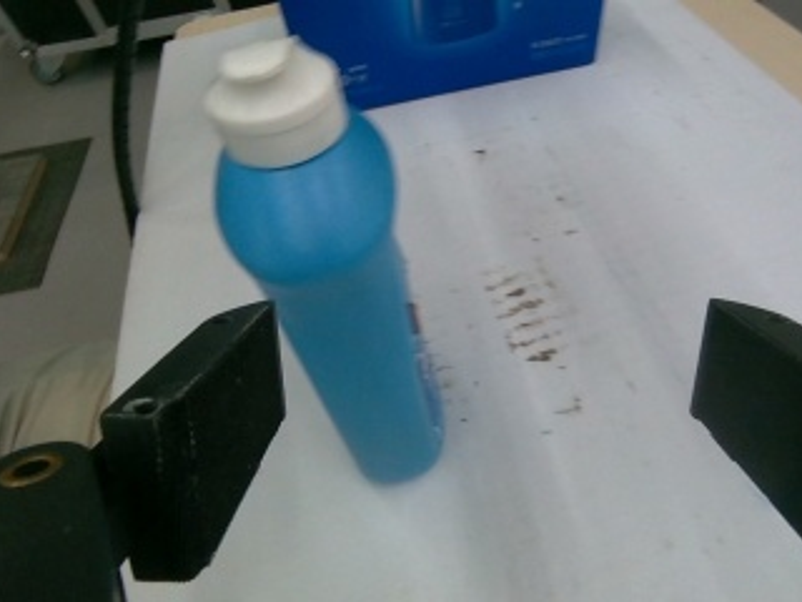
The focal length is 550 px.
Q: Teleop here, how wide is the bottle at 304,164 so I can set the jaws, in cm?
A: Somewhere near 3.8cm.
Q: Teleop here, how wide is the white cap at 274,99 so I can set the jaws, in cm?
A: Somewhere near 3.0cm.
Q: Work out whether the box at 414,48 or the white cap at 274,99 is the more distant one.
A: The box is further.
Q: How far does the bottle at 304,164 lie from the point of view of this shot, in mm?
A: The bottle at 304,164 sits about 132mm away.
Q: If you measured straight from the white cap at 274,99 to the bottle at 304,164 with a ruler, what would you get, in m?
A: Straight line: 0.017m.
